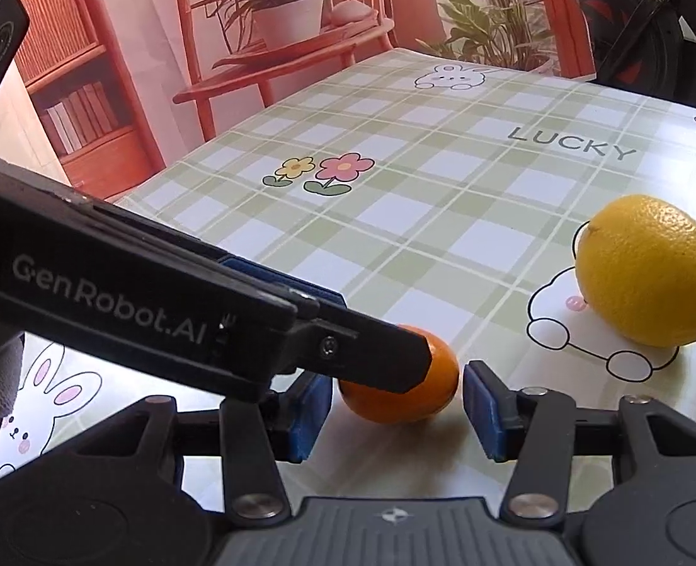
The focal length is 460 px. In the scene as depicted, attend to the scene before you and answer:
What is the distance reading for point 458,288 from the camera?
0.687 feet

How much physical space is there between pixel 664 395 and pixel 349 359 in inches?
4.96

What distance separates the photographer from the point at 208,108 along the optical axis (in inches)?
31.08

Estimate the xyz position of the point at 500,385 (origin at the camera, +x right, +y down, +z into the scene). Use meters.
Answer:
(0.036, 0.025, 0.108)

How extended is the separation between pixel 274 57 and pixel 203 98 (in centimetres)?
14.8

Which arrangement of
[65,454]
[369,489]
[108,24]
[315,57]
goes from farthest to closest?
[315,57], [108,24], [369,489], [65,454]

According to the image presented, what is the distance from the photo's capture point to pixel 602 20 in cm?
91.6

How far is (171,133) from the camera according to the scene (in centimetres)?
79.1

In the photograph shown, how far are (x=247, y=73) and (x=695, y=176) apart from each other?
2.459 ft

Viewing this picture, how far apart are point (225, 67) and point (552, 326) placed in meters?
0.767

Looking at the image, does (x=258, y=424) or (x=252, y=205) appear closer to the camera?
(x=258, y=424)

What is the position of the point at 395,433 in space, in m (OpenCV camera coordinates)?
(0.016, 0.054, 0.162)

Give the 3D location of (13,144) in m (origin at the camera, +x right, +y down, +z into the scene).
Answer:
(-0.888, -0.340, 0.969)

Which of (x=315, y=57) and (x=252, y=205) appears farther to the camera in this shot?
(x=315, y=57)

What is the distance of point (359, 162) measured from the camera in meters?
0.319

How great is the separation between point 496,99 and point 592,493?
1.068ft

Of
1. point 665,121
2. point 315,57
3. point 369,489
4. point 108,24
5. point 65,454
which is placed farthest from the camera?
point 315,57

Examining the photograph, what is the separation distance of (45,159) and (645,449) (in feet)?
3.169

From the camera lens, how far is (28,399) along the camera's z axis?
0.218m

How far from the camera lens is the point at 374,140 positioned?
343mm

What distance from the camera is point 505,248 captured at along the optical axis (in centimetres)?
22.2

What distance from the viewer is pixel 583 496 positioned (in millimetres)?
125

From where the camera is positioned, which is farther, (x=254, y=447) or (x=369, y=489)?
(x=369, y=489)
